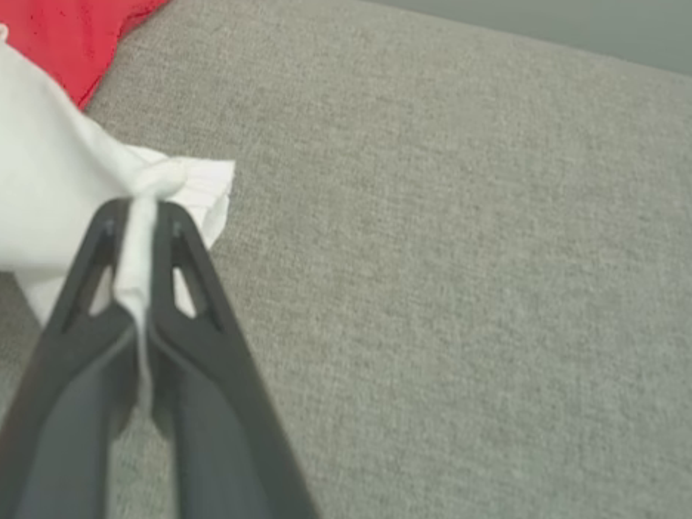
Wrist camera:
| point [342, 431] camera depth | 21.1 centimetres. |
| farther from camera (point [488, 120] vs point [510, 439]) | Point [488, 120]. |
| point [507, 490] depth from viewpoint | 21.8 centimetres. |
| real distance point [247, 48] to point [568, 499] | 19.5 centimetres. |
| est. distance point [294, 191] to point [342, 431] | 8.4 centimetres. |
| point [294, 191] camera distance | 25.6 centimetres. |
